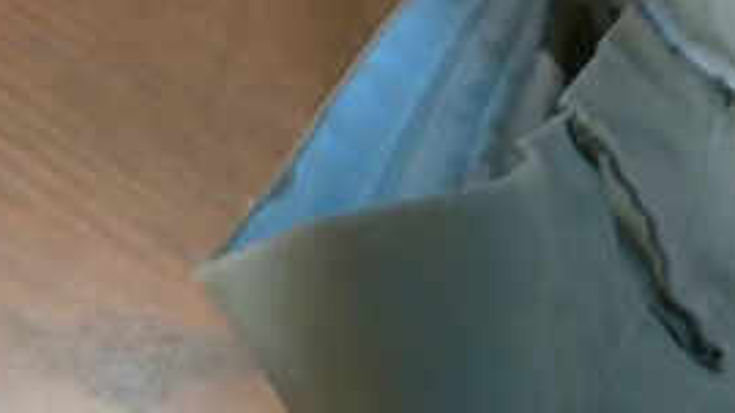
The camera's distance to the surface at [94, 9] comes out to 31 cm.
The straight-line distance between the surface at [9, 395] and the surface at [725, 23] is 29 cm.
The surface at [159, 165] appears at a camera distance of 31 cm.
Seen from the camera, the surface at [137, 146] lies at a depth of 31 cm.
distance from the surface at [258, 168] to the surface at [159, 165] is roughly 3 cm
From the lens, the surface at [9, 395] is about 30 cm away.
From the viewpoint of this photo, the surface at [258, 168] is 32 cm away.
The depth of the surface at [725, 23] is 34 cm.
